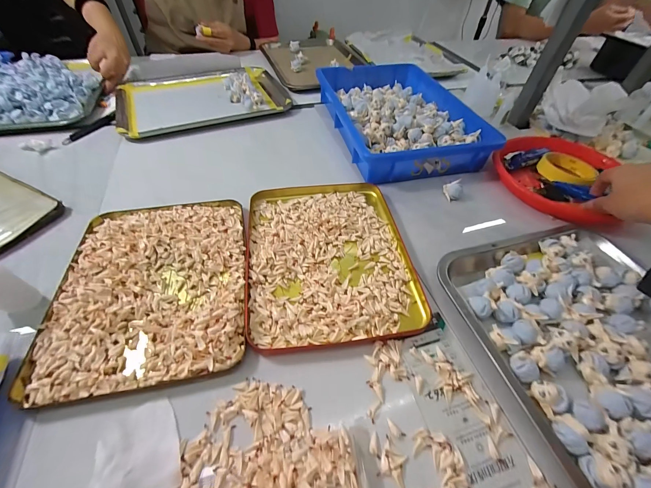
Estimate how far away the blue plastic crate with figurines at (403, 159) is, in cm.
56.1
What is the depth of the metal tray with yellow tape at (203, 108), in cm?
63.6
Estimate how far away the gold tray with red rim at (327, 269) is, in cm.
36.9
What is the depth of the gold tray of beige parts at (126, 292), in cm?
32.8
